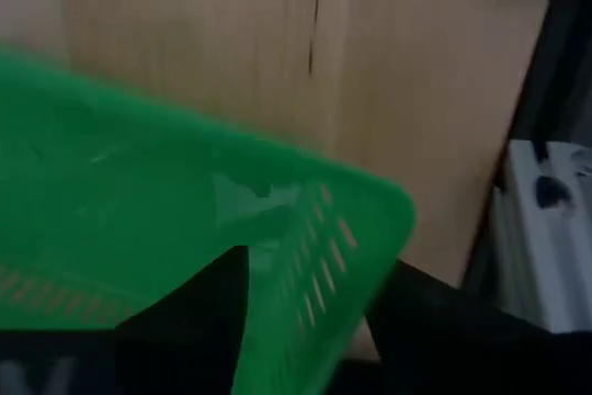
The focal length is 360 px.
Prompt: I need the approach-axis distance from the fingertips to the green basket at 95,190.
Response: around 4.5 centimeters

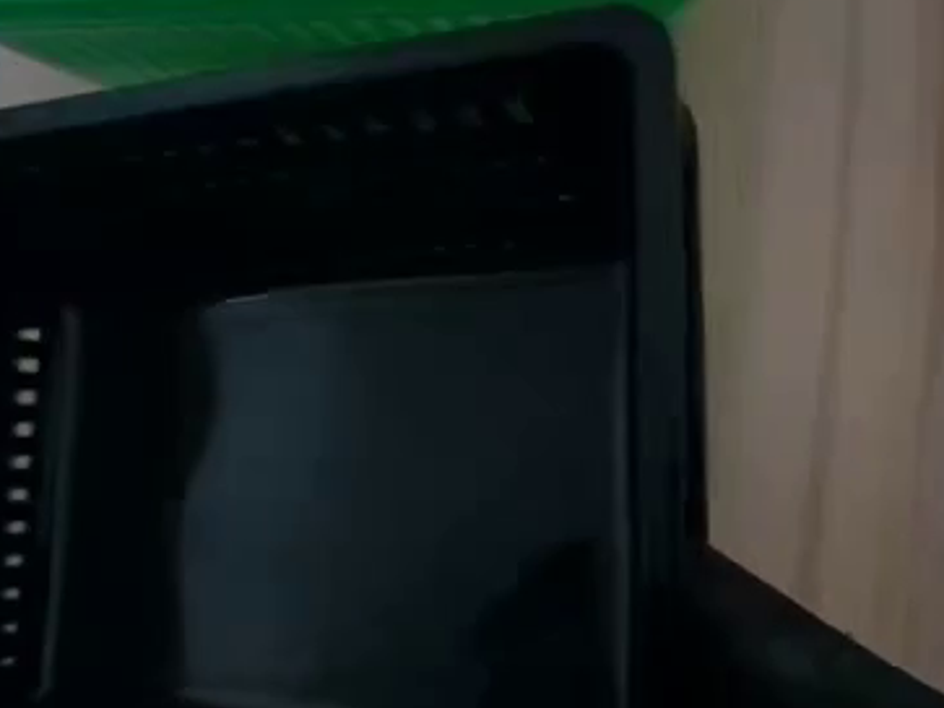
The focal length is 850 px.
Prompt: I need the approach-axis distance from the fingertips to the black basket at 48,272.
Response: around 11.6 centimeters

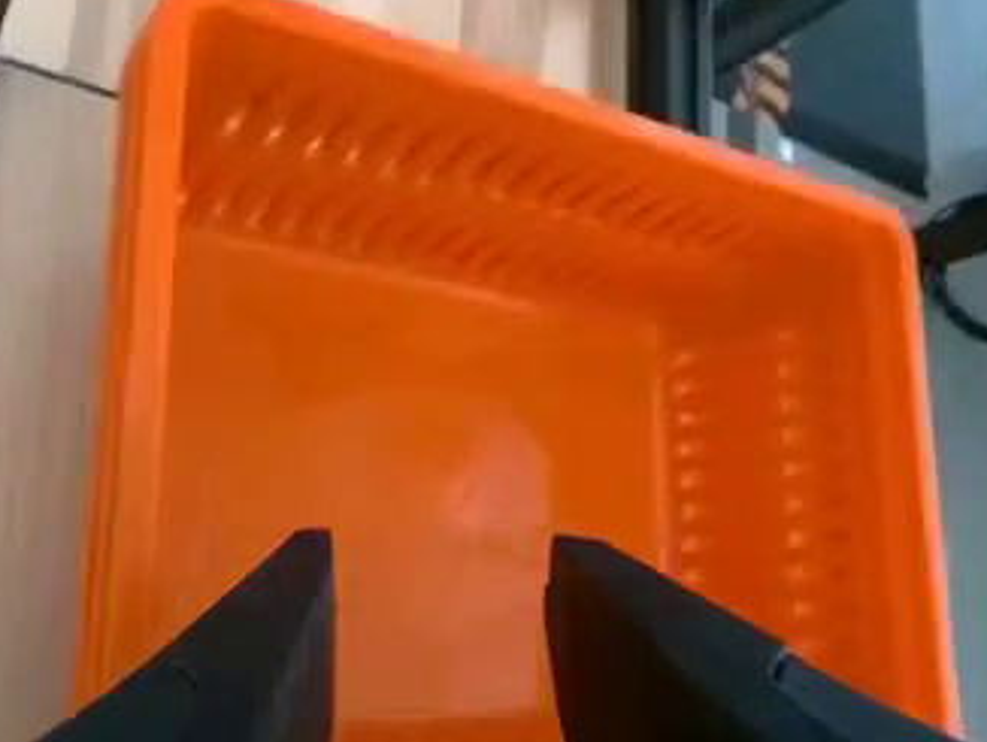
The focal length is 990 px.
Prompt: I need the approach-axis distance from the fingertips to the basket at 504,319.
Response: around 11.8 centimeters

